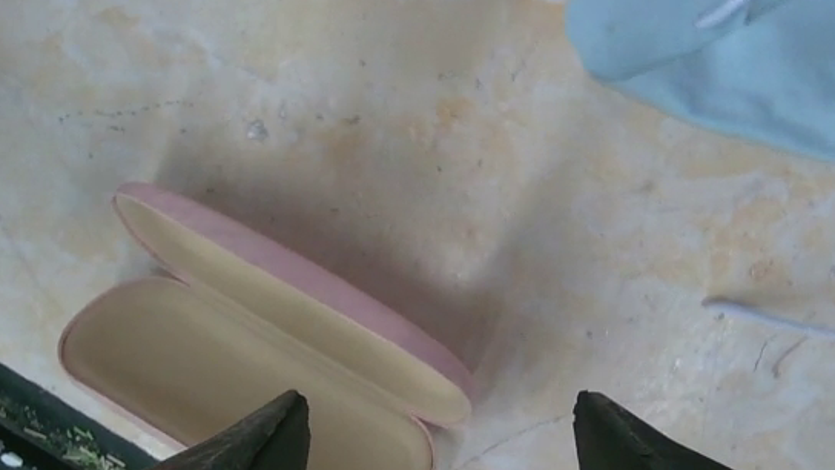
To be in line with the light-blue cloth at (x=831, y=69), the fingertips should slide 134 millimetres right.
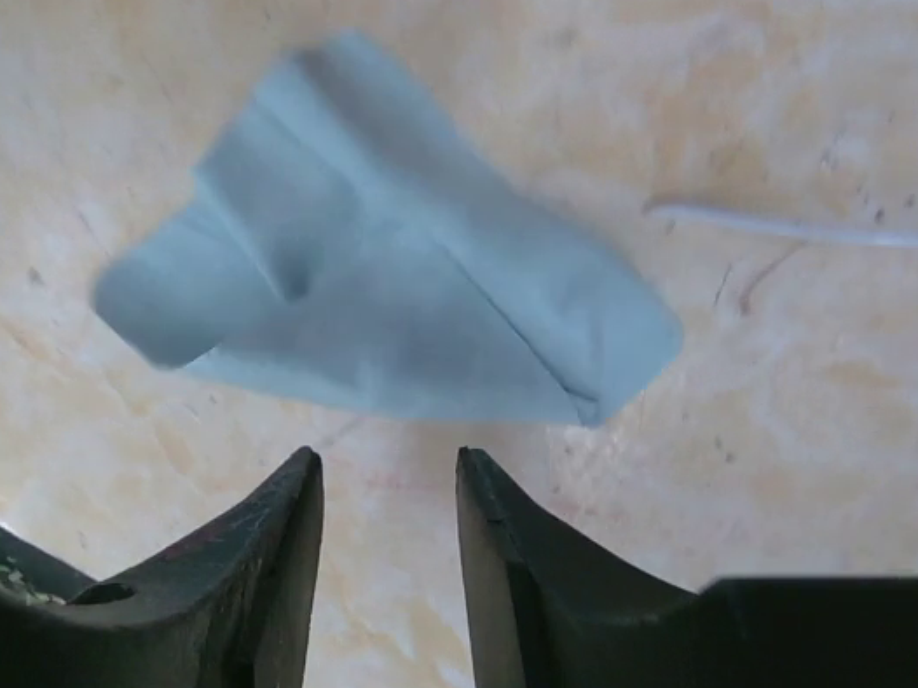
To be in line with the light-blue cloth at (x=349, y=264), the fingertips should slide 13 millimetres left.
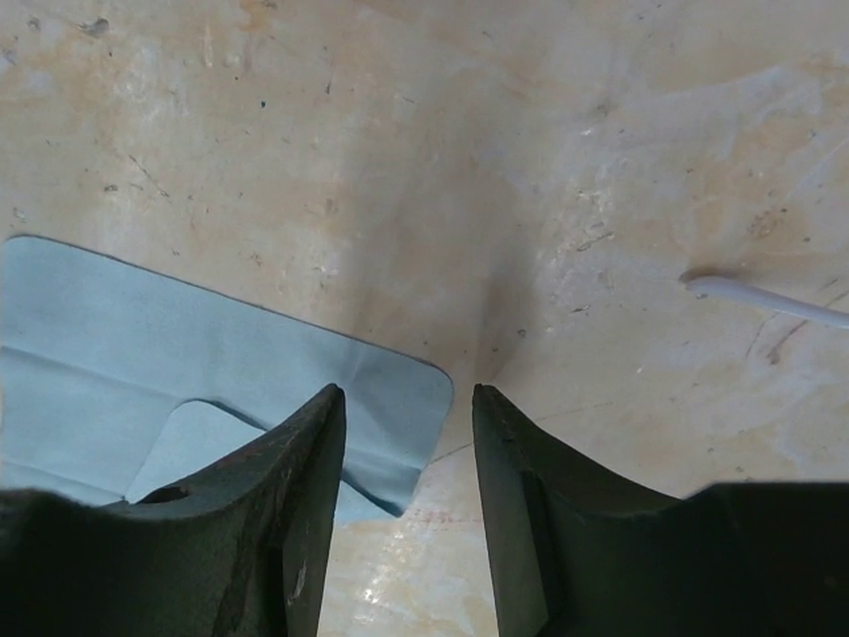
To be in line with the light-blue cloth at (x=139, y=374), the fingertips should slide 84 millimetres left.
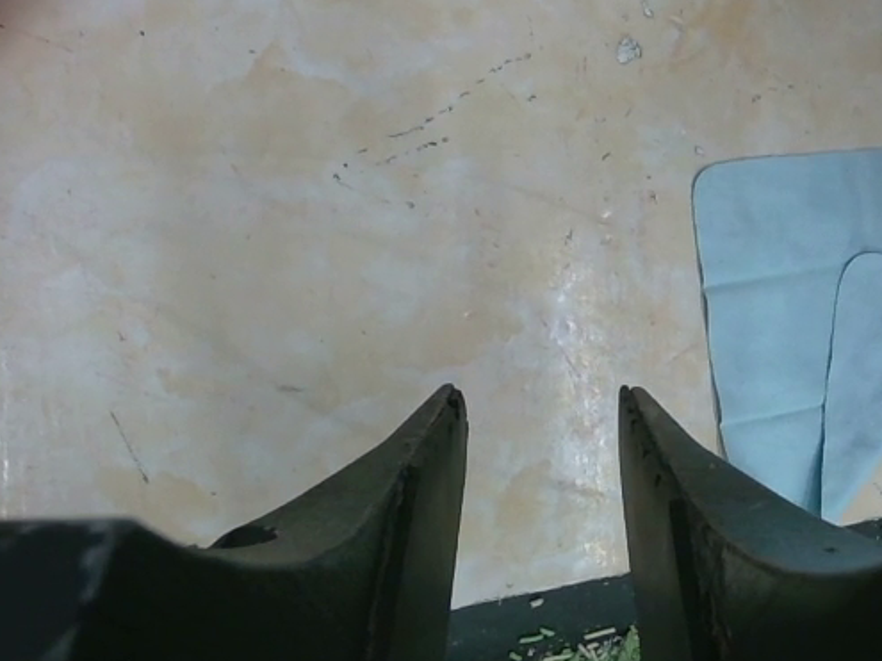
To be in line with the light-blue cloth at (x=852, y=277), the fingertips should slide 109 millimetres right.
